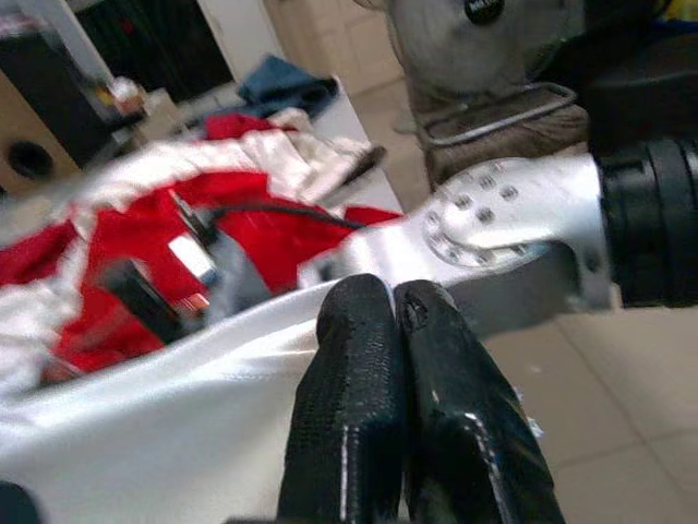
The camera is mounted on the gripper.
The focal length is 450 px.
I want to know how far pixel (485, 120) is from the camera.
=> 36.6 in, roughly.
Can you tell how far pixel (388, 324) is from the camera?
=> I'd estimate 2.9 in.
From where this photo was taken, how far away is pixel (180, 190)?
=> Estimated at 20.3 in.
